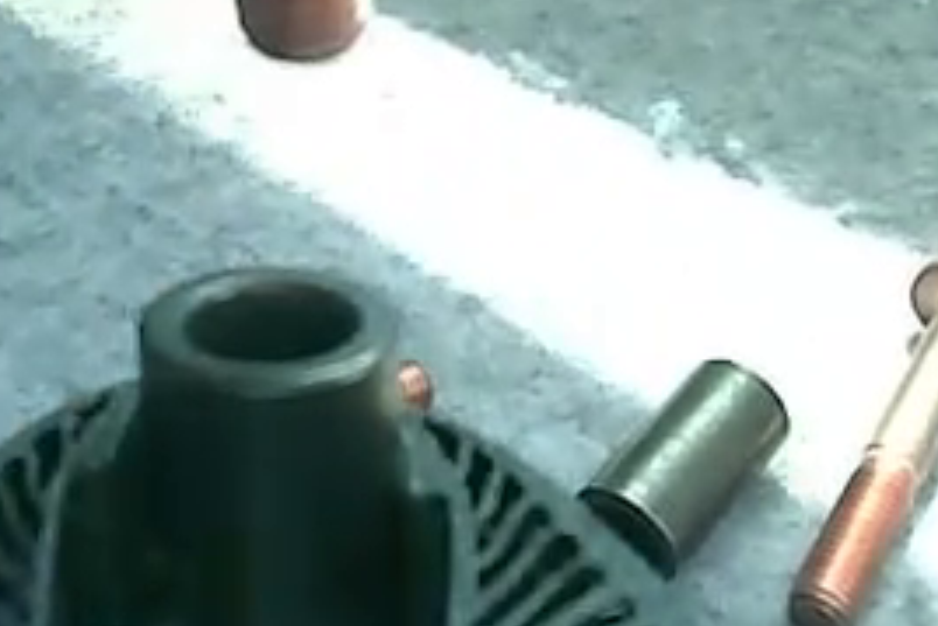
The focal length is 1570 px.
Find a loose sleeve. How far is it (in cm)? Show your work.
Position in the image: (680, 463)
Opposite edges: (653, 424), (735, 495)
Size in pixels = √((735 - 653)² + (495 - 424)²) = 108 px
Actual size ≈ 1.5 cm
Depth = focal length · actual size / size in pixels = 1570 · 1.5 / 108 = 21.8 cm
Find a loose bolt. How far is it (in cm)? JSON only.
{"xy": [897, 431], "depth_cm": 23.8}
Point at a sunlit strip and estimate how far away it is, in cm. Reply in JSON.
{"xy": [593, 208], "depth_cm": 29.0}
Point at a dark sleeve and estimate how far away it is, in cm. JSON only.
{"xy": [271, 596], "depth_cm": 11.2}
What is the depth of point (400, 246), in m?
0.282
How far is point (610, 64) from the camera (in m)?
0.323
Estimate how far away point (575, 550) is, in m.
0.106
